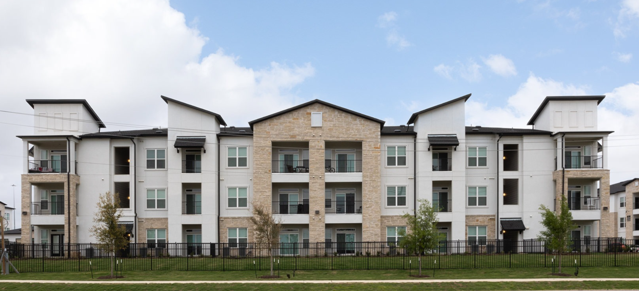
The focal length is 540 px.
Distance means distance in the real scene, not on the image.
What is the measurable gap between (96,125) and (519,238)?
3477 cm

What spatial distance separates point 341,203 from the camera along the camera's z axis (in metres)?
42.7

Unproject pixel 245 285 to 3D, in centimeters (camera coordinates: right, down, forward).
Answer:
(-348, 658, 2519)

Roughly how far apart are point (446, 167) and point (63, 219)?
1156 inches

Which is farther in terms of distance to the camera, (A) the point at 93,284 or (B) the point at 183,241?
(B) the point at 183,241

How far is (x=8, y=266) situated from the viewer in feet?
99.8

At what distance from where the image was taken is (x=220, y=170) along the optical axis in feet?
136

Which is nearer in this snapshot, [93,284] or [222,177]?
[93,284]

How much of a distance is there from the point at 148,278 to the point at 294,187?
16.9m

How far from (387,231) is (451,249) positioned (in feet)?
16.1

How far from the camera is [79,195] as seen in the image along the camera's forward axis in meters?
41.2

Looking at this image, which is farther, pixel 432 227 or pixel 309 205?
pixel 309 205

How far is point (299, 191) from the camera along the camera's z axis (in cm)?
4266

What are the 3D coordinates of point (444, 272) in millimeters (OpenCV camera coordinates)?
(6777, 6858, 29094)

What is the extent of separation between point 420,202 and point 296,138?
10.4 m

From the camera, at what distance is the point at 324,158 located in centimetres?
4059

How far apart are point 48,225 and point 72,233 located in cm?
329

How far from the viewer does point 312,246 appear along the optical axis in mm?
39688

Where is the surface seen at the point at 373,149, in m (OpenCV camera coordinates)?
(4.09, 0.32, 40.28)

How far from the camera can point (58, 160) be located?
4088 cm

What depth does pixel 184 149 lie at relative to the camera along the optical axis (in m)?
41.2
